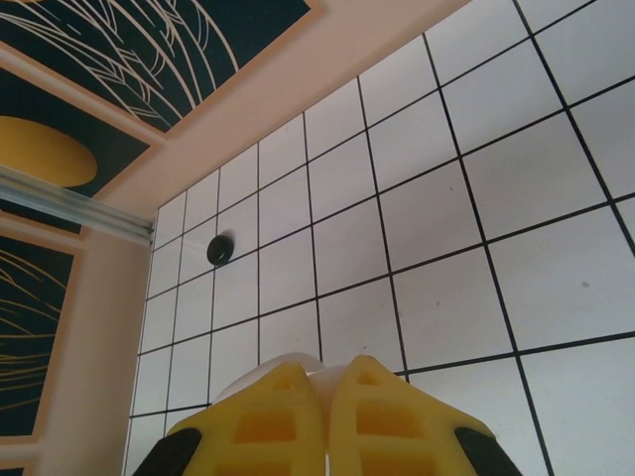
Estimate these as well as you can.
**How far from the camera would you say the point at (78, 243) is?
A: 41.2cm B: 22.5cm C: 75.5cm**
C

**Camera distance of the point at (595, 299)?
A: 29.3cm B: 7.8cm C: 12.1cm D: 18.8cm**
A

**Determine whether the point at (582, 31) is positioned at a distance of less than 19cm from the camera.
A: Yes B: No**
B

**is the point at (448, 254) further away than 50cm from cam
A: No B: Yes**
A

**What distance is there between the point at (491, 347) and the point at (582, 31)?
A: 91.3cm B: 52.8cm C: 30.6cm D: 157.9cm**
C

**What's nearer the camera in this picture, the point at (491, 347) or the point at (162, 151)?
A: the point at (162, 151) B: the point at (491, 347)**
B

**What depth would a depth sensor at the camera report for the point at (599, 63)?
A: 34.4cm B: 16.2cm C: 7.6cm**
A

**What distance separates the point at (595, 299) from the point at (78, 243)?
A: 155.6cm B: 81.8cm C: 296.1cm D: 563.4cm**
B

